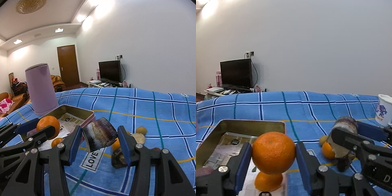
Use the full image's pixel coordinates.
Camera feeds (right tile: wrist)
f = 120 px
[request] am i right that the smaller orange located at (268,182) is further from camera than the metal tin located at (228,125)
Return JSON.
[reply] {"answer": false}
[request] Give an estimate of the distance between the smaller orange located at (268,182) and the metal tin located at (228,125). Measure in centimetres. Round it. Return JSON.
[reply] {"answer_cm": 18}
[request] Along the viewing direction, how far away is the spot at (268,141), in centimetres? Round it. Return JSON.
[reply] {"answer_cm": 11}
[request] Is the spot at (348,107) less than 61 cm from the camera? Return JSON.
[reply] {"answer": true}
